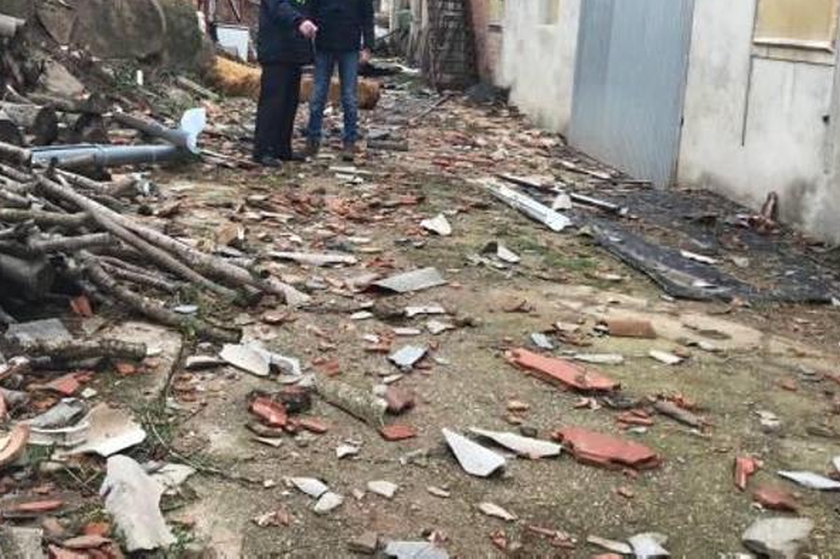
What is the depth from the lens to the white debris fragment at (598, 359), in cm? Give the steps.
Opposite edges: (571, 358), (624, 359)
Physical size across the line of sight ≈ 24.3 cm
Size in the image = √((624 − 571)² + (359 − 358)²) = 53 px
Focal length ≈ 990 px
Distance = focal length × physical size / size in the image = 990 × 24.3 / 53 = 453.9 cm
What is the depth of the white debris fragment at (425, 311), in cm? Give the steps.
Opposite edges: (404, 312), (445, 309)
Physical size across the line of sight ≈ 21.3 cm
Size in the image = √((445 − 404)² + (312 − 309)²) = 41 px
Distance = focal length × physical size / size in the image = 990 × 21.3 / 41 = 514.3 cm
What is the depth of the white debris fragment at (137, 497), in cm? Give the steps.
Opposite edges: (123, 454), (145, 551)
Physical size across the line of sight ≈ 29.6 cm
Size in the image = √((145 − 123)² + (551 − 454)²) = 99 px
Distance = focal length × physical size / size in the image = 990 × 29.6 / 99 = 296.0 cm
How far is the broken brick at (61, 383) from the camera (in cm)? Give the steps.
Opposite edges: (40, 388), (81, 381)
Physical size across the line of sight ≈ 15.9 cm
Size in the image = √((81 − 40)² + (388 − 381)²) = 42 px
Distance = focal length × physical size / size in the image = 990 × 15.9 / 42 = 374.8 cm
